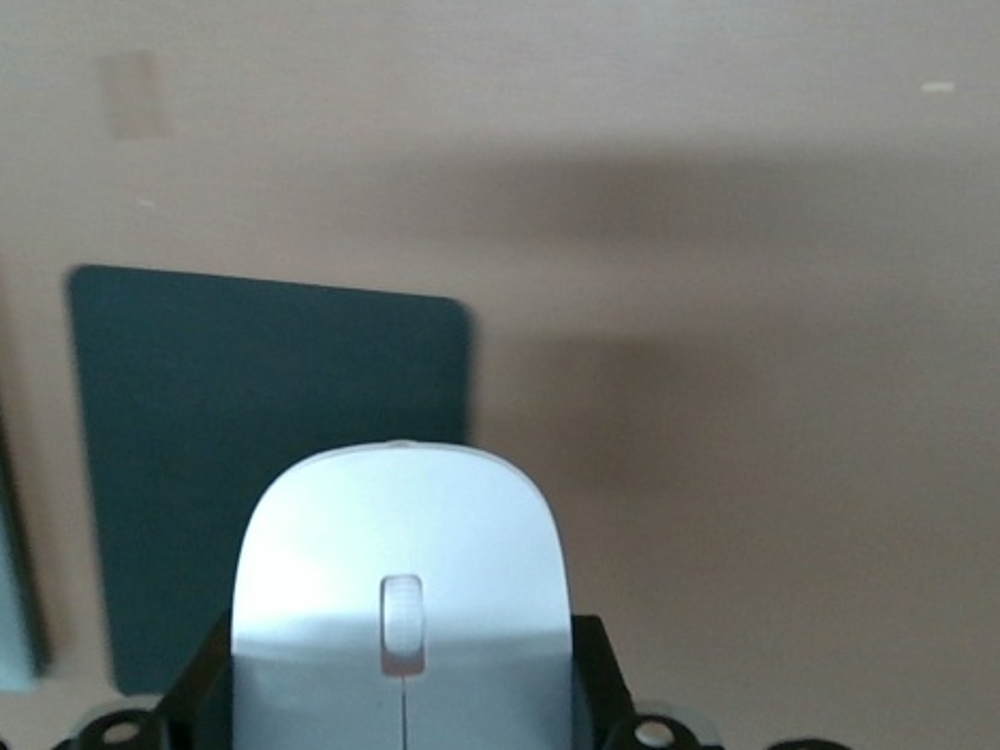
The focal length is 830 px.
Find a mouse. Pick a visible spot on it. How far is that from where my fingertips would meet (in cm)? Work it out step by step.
Where the fingertips would meet: pixel (409, 653), depth ~ 16.4 cm
Mouse: pixel (404, 646), depth ~ 14.6 cm
Forward = object depth - fingertip depth = 14.6 - 16.4 = -1.8 cm
Right of the fingertips ~ 0.0 cm
Down from the fingertips ~ -0.8 cm
Straight-line distance = sqrt(forward**2 + right**2 + down**2) = sqrt((-1.8)**2 + 0.0**2 + (-0.8)**2) = 2.0 cm
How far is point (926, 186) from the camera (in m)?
0.258
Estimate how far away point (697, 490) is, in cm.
30.4
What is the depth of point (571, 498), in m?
0.314
